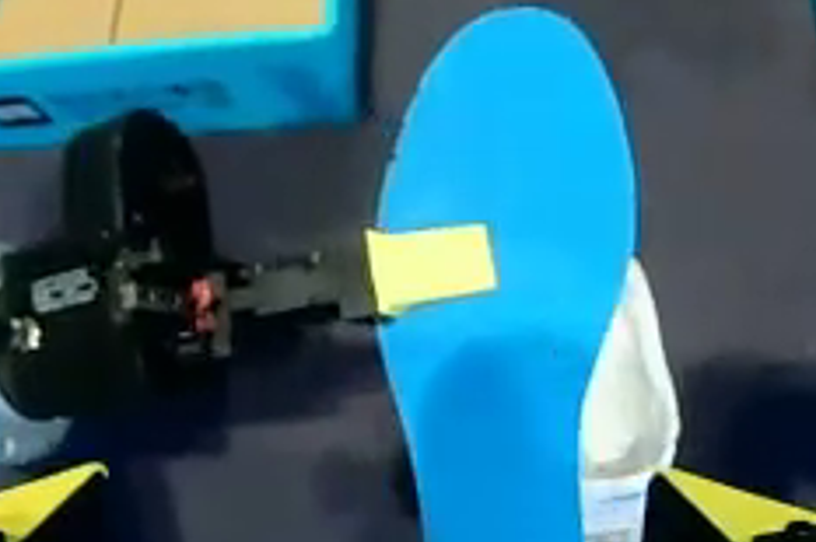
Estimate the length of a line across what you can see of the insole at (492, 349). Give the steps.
Real size ≈ 7.2 cm
Endpoints: (383, 349), (597, 349)
Size in the image = 597 − 383 = 214 px
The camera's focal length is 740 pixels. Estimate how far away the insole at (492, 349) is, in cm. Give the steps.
Depth = focal length × real size / size in the image = 740 × 7.2 / 214 = 24.9 cm
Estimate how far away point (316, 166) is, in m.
0.557
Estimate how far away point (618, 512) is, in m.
0.367
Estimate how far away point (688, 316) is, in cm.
50.3
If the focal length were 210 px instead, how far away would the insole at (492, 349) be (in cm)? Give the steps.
Depth = focal length × real size / size in the image = 210 × 7.2 / 214 = 7.1 cm
